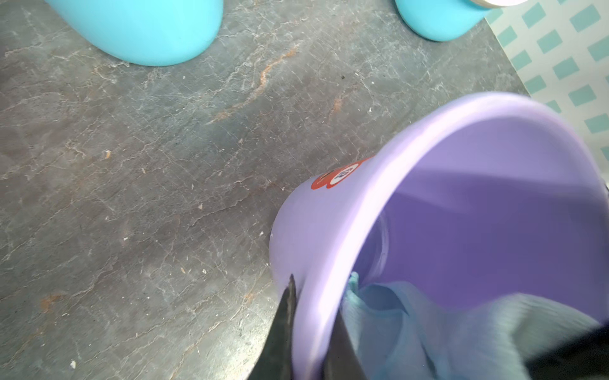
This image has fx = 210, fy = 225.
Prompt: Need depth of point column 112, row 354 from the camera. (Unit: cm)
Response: 20.4

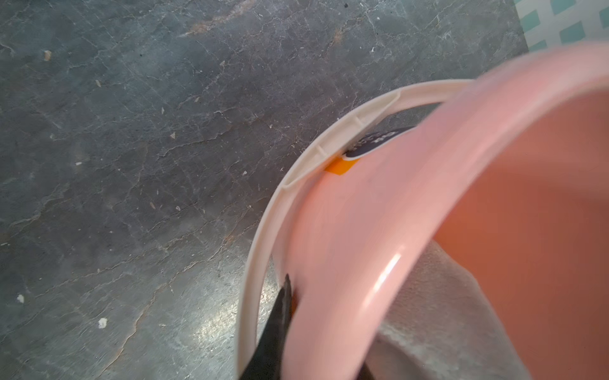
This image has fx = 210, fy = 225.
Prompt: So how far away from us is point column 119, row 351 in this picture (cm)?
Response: 18.8

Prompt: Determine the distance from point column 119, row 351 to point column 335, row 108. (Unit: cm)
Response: 32.0

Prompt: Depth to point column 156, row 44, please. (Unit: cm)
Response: 21.1

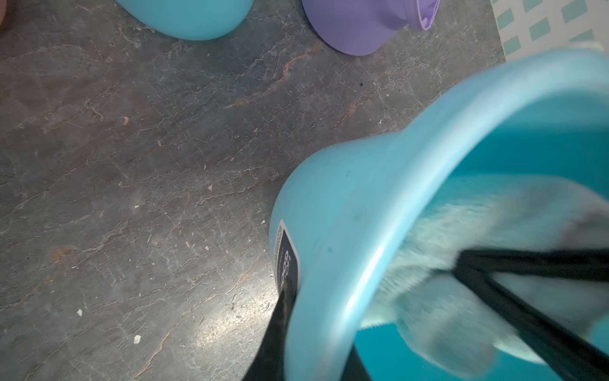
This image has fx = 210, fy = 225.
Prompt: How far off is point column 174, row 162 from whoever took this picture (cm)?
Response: 25.1

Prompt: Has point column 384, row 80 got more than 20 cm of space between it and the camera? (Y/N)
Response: Y

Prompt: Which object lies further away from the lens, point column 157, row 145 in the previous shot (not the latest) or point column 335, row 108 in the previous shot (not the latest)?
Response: point column 335, row 108 in the previous shot (not the latest)

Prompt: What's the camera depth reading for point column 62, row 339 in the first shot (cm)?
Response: 19.7

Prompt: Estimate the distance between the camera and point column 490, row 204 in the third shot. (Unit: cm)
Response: 10.9

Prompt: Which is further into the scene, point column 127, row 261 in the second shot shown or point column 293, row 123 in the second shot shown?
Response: point column 293, row 123 in the second shot shown

